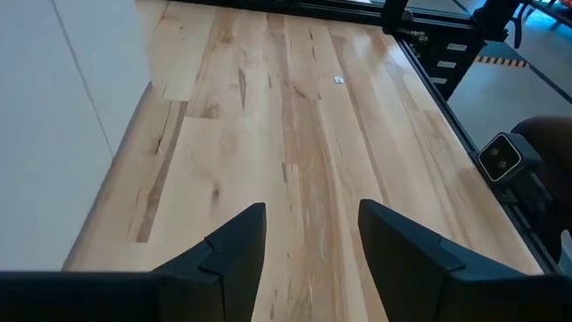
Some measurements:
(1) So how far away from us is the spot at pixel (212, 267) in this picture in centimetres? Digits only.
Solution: 6.0
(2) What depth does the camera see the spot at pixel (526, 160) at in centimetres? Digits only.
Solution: 30.3
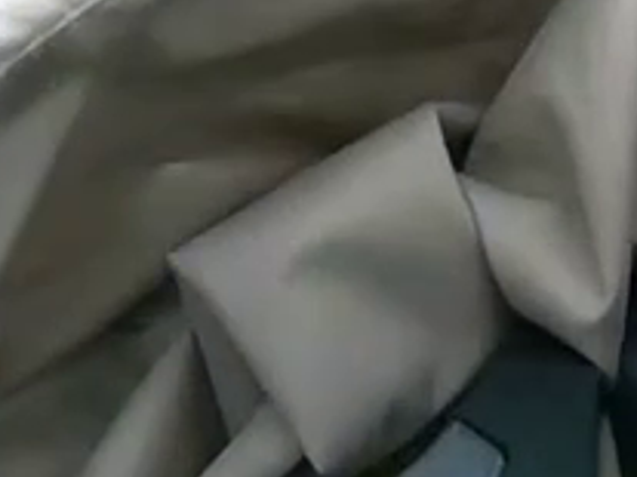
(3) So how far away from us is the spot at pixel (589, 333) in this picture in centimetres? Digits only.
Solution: 8.6
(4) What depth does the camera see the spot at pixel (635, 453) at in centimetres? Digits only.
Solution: 8.0
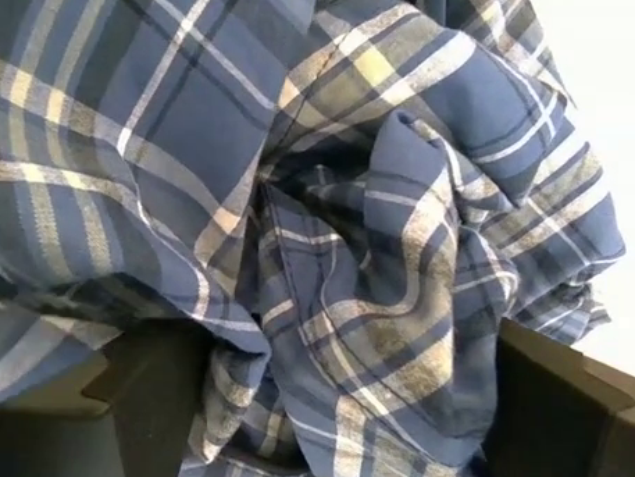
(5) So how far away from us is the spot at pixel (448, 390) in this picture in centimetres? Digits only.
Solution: 8.0
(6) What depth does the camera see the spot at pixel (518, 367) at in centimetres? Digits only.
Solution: 7.9
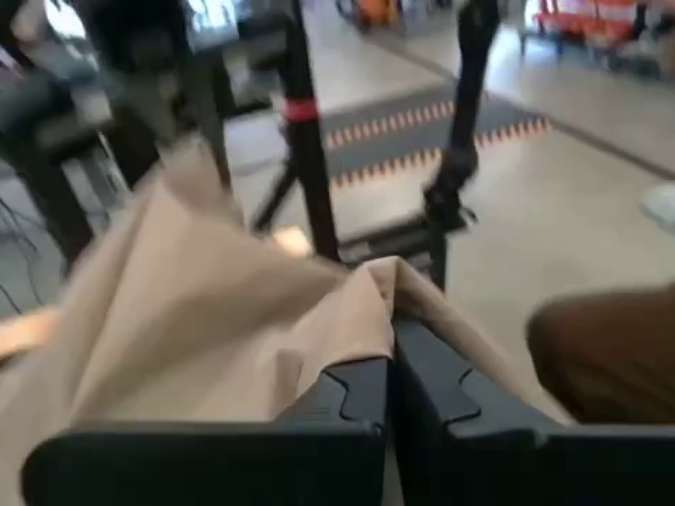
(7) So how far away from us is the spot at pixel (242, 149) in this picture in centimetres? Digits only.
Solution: 309.9
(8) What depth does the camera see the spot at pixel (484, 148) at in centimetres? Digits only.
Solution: 262.3
